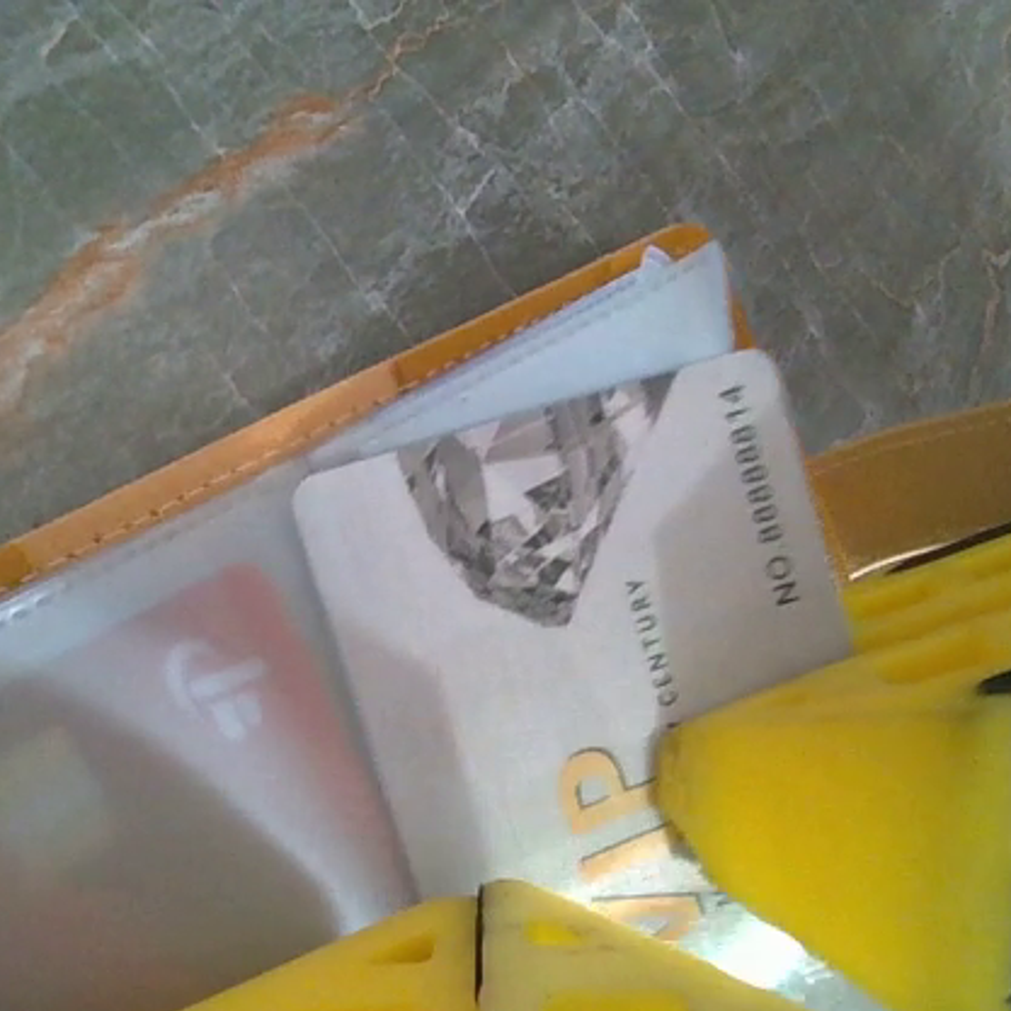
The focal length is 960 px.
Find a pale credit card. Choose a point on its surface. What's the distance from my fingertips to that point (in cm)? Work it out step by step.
Where the fingertips would meet: pixel (494, 937), depth ≈ 9.4 cm
Pale credit card: pixel (561, 580), depth ≈ 10.1 cm
Forward = object depth − fingertip depth = 10.1 − 9.4 = 0.7 cm
Right of the fingertips ≈ 0.7 cm
Down from the fingertips ≈ -3.5 cm
Total distance = √(forward² + right² + down²) = √(0.7² + 0.7² + (-3.5)²) = 3.6 cm
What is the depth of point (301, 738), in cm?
9.1
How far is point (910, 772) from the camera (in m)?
0.082
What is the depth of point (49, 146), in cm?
9.2
